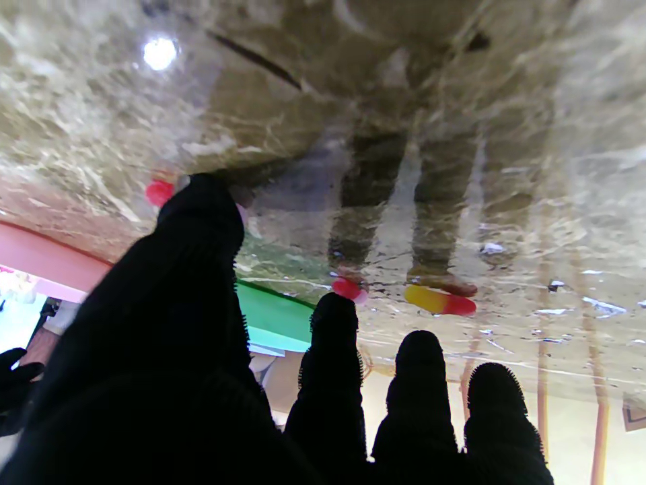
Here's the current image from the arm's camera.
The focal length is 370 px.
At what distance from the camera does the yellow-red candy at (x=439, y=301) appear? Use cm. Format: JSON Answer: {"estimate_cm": 15.3}
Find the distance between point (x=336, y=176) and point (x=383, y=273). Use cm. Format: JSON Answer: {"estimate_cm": 6.9}
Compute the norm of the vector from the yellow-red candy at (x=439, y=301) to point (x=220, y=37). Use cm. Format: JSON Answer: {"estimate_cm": 12.8}
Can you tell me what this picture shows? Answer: It shows a tilted close-up of dark gripper fingers reaching toward small, brightly coloured candy-like pieces on a glossy brown marbled surface.
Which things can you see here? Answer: I can see black gripper fingers, a few small colourful candy-like pieces, a shiny marbled surface, and pink and green edges of something at the left.
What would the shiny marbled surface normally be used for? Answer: It looks like a tabletop or counter, which is normally used for setting things down on.
